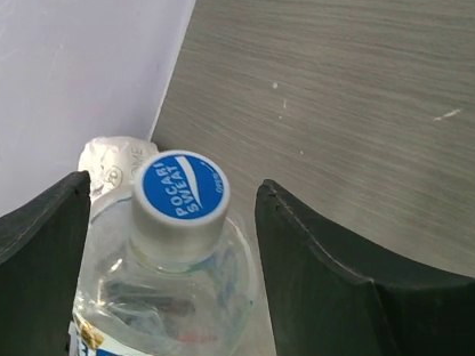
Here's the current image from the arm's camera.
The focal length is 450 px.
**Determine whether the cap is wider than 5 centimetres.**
Nope

